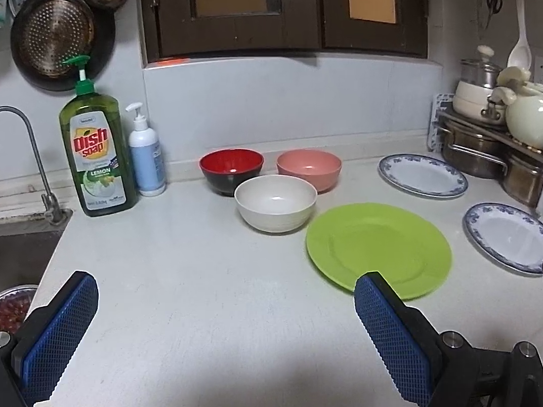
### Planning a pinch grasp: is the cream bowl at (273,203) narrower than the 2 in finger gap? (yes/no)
no

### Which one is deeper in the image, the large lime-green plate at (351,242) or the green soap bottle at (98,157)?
Looks like the green soap bottle.

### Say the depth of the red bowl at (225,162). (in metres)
Roughly 0.616 m.

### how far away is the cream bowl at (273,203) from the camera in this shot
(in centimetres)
I'd say 51.8 cm.

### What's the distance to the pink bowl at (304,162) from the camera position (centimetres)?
Depth: 61.8 cm.

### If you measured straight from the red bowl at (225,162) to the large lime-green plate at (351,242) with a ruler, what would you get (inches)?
They're about 11.8 in apart.

